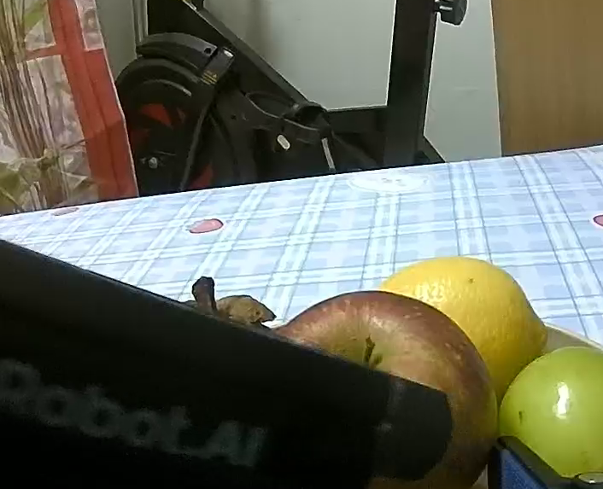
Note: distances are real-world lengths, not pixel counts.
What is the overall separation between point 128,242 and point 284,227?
115mm

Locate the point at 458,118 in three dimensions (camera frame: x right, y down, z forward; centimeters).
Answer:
(31.2, -25.8, 124.7)

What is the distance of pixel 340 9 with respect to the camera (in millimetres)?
1313

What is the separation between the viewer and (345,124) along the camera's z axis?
1.076 m

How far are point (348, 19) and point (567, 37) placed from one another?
2.810 feet

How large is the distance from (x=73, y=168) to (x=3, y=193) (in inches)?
6.10

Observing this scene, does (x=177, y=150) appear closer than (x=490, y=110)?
No

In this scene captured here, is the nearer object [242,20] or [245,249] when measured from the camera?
[245,249]

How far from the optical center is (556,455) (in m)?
0.148

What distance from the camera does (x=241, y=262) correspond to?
0.378 meters

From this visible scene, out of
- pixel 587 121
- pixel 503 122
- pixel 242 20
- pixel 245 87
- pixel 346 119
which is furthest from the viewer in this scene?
pixel 242 20

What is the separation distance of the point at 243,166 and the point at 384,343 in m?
1.153

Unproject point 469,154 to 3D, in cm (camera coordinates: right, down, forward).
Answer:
(33.7, -18.7, 125.8)

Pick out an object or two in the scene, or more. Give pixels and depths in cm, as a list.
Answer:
- apple [420,360]: 12.7 cm

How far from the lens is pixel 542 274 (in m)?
0.304

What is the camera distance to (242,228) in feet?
1.402

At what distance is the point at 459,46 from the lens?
1182mm

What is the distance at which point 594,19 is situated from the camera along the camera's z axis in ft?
1.623
